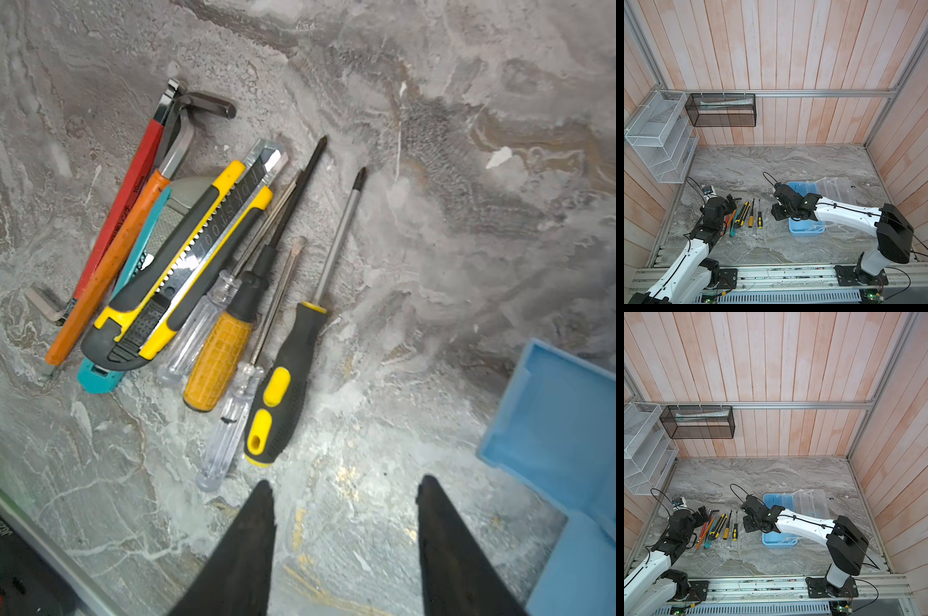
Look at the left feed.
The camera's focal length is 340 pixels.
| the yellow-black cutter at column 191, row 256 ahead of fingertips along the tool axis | 0.130 meters. |
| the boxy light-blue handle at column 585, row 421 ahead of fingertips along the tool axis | 0.028 meters. |
